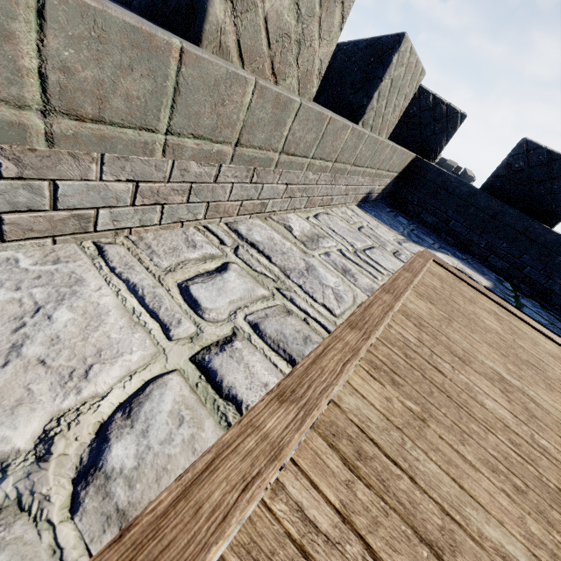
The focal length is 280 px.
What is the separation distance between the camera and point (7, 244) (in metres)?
1.26

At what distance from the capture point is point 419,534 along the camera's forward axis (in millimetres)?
1094

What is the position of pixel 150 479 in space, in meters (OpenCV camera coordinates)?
(-0.40, 0.62, 0.87)

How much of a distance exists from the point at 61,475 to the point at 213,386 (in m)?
0.53

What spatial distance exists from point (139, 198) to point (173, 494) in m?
1.43

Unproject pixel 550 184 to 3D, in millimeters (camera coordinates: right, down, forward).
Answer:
(4564, -1620, 4734)

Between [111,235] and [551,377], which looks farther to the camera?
[551,377]

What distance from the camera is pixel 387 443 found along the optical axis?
4.38 ft

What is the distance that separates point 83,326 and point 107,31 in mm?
1134

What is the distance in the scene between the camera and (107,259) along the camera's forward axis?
149cm

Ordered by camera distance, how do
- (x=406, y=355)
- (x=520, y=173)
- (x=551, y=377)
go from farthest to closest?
1. (x=520, y=173)
2. (x=551, y=377)
3. (x=406, y=355)

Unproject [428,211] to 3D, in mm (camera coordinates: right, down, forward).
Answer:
(2976, -1387, 5652)

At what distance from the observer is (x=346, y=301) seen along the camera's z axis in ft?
7.14

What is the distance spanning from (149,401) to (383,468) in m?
1.03

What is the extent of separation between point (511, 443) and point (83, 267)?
8.61ft

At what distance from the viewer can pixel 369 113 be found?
11.8 ft

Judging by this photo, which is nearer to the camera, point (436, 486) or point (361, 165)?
point (436, 486)

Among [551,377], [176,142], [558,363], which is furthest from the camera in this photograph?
[558,363]

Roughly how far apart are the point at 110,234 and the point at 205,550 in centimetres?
152

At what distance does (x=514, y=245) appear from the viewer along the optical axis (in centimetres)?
501

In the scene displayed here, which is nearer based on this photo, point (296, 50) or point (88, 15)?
point (88, 15)

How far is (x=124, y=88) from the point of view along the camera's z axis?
3.93ft

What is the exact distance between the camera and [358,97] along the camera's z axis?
11.4ft
